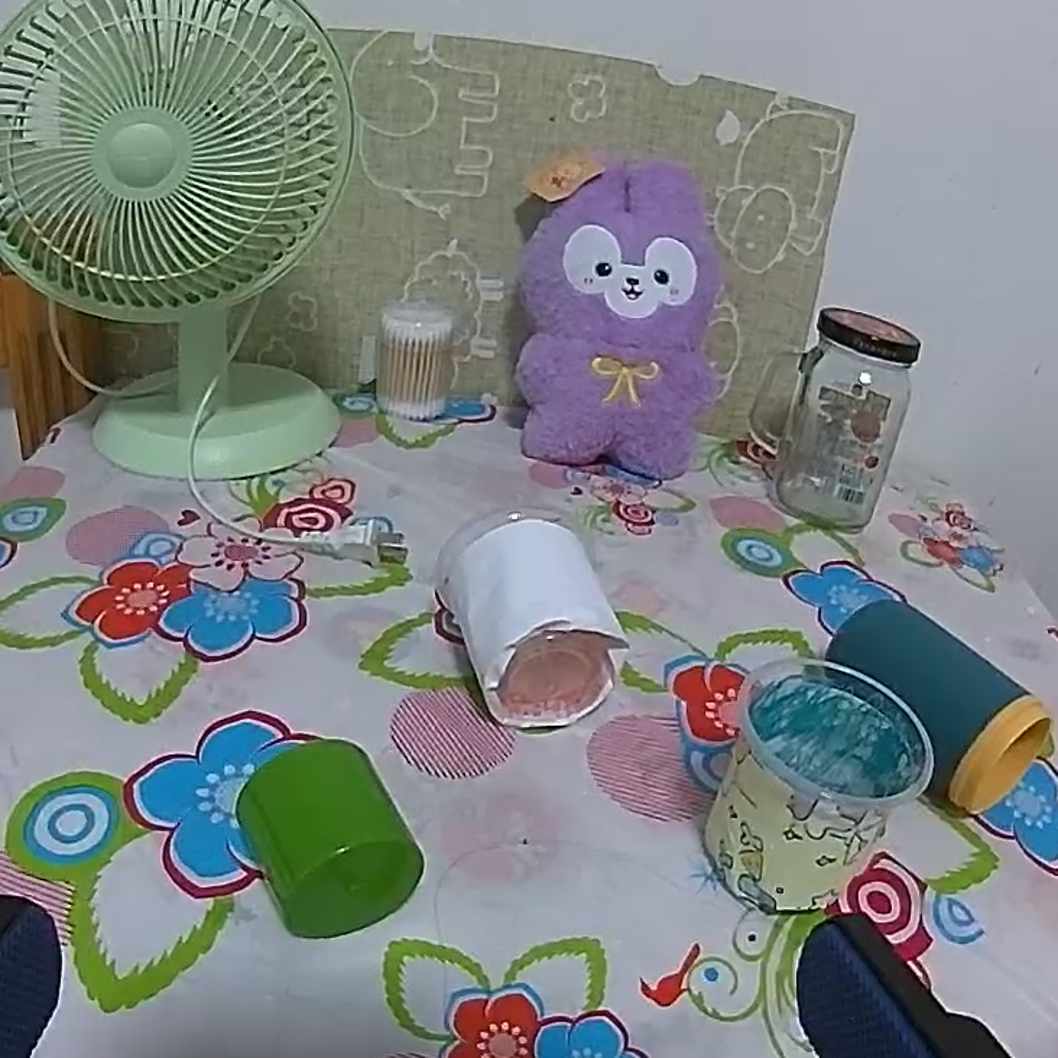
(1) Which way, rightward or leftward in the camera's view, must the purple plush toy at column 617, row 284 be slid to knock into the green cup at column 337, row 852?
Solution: Leftward.
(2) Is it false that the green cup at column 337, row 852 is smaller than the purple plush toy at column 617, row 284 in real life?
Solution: No.
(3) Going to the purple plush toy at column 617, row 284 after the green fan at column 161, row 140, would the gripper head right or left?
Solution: Right.
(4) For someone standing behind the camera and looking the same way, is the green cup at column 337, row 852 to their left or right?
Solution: Left.
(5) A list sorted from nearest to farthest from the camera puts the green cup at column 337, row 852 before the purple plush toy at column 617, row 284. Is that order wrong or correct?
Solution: Correct.
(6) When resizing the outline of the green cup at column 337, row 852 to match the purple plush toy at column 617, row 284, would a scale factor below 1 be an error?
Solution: Yes.
